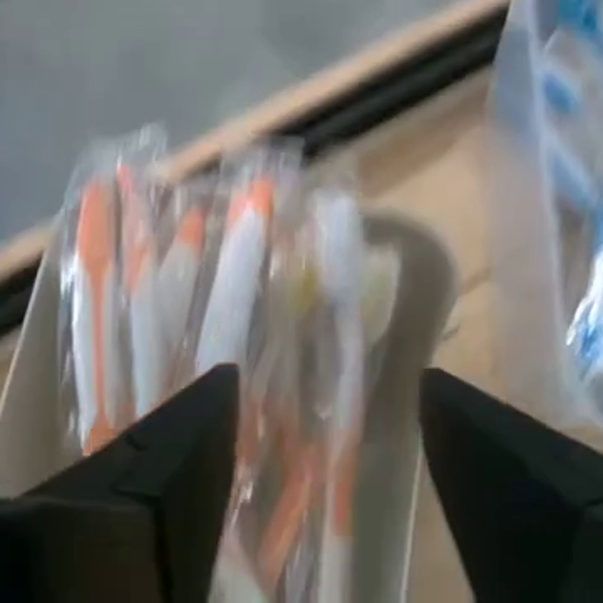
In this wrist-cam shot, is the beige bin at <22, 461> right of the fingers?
nope
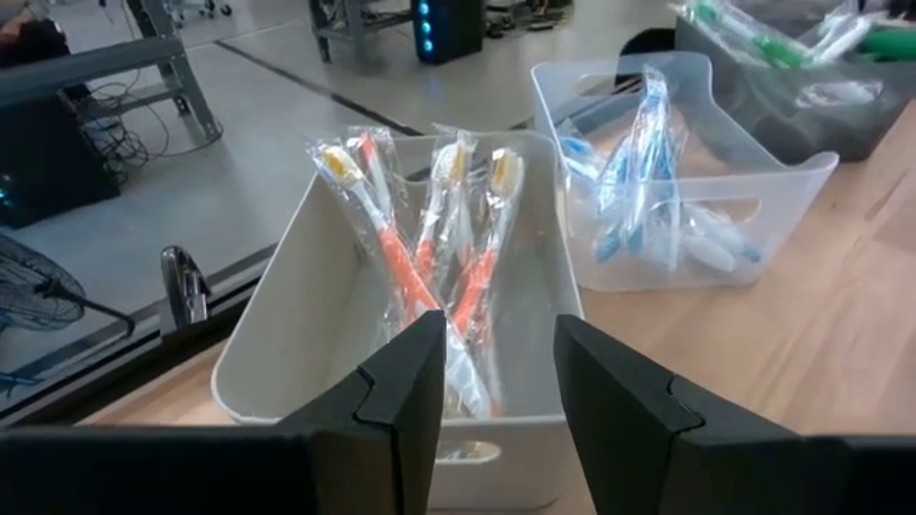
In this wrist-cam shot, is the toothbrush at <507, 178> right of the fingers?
yep
